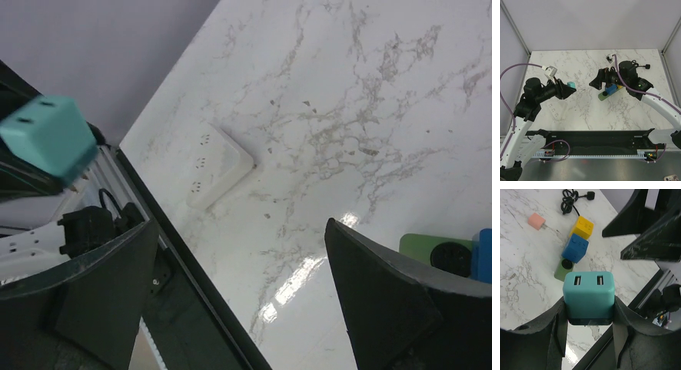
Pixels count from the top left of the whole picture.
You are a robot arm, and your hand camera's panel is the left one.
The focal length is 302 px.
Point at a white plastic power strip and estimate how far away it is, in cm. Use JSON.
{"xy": [219, 166], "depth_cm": 46.9}
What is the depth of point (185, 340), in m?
0.469
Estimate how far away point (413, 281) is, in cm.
7.5
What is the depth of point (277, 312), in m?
0.408
